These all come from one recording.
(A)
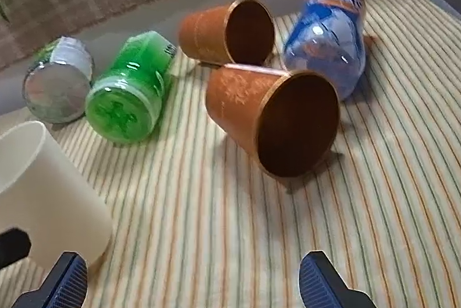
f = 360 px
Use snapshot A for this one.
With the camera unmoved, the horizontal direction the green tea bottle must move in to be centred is right.
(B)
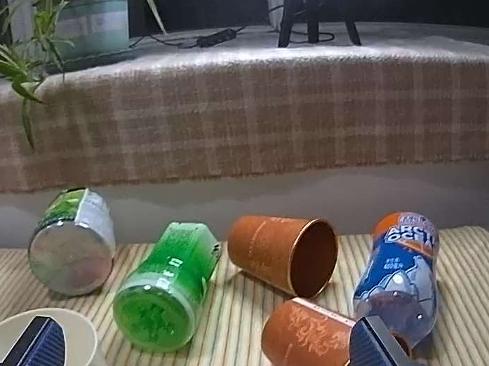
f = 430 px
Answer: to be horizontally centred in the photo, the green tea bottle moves right.
